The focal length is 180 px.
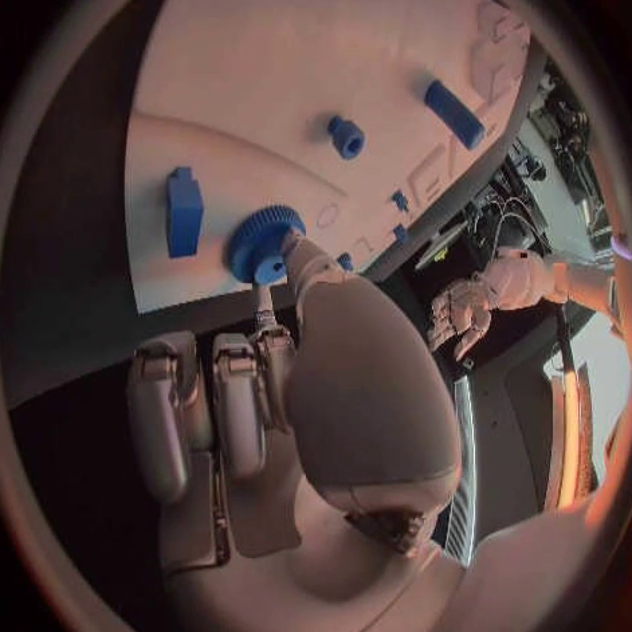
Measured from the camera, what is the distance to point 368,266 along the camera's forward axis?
0.393 m

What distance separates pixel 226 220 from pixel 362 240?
20.4 cm

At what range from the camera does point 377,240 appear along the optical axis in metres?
0.289

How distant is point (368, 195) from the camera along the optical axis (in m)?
0.160

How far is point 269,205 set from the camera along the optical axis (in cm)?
11.0

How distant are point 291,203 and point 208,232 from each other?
0.060 m

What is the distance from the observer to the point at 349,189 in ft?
0.447

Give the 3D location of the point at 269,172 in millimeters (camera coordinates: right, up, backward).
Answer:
(-26, 65, -88)

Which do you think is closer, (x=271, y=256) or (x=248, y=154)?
(x=248, y=154)

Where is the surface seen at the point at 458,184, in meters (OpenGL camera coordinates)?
(0.301, 0.221, -0.272)

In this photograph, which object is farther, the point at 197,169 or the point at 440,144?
the point at 440,144

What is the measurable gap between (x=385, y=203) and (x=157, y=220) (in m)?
0.220

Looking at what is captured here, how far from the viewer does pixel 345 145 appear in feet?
0.219

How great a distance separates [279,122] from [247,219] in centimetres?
5.9

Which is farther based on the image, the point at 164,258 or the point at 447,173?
the point at 447,173

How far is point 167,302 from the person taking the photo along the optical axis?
0.115 metres

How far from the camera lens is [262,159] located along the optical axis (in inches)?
3.09

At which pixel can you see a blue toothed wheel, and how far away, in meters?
[265,243], 0.123 meters
